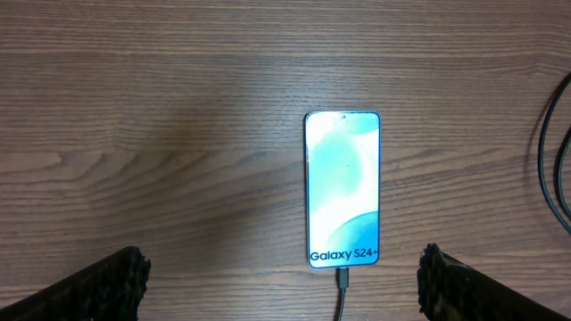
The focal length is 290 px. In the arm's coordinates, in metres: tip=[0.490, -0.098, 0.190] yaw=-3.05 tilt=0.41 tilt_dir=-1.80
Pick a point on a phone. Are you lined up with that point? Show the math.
Phone: at (342, 132)
Spot straight below the gripper: (258, 181)
Gap right in the image ~ 0.082 m
Gap up in the image ~ 0.049 m
Image right, in the arm's axes = (cos(yaw), sin(yaw)) = (cos(-3.05), sin(-3.05)) = (-0.996, -0.091)
Image up, in the arm's axes = (-sin(yaw), cos(yaw)) = (0.091, -0.996)
Move = gap right * image right + gap up * image up = 0.082 * (-0.996, -0.091) + 0.049 * (0.091, -0.996) = (-0.077, -0.056) m
Target = tip + move = (0.490, -0.098) + (-0.077, -0.056) = (0.413, -0.154) m
Distance to move = sqrt((-0.077)**2 + (-0.056)**2) = 0.095 m
Lined up (within 0.02 m)? 0.095 >= 0.02, so no
